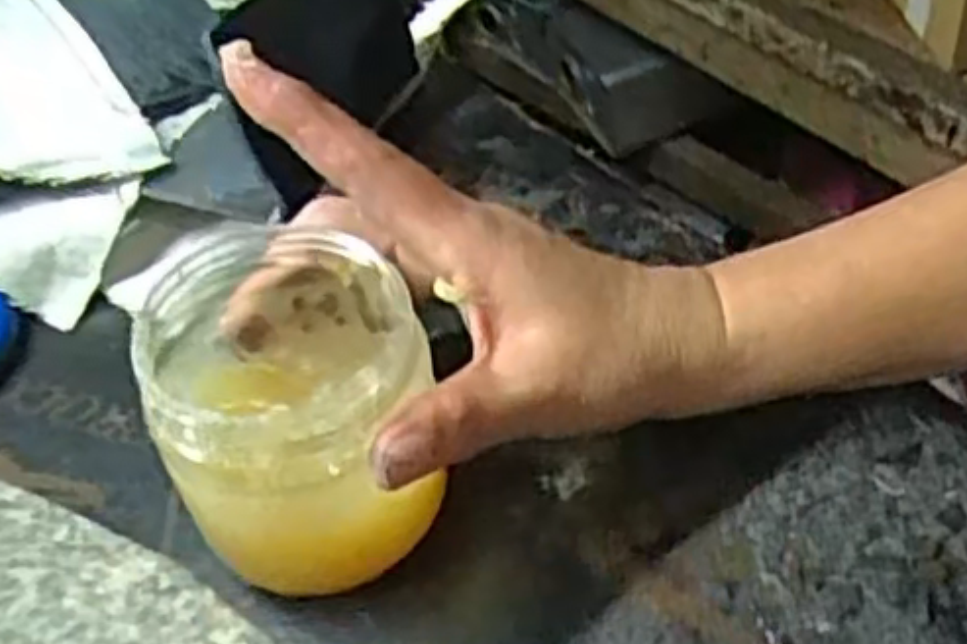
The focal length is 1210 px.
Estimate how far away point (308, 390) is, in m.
0.305
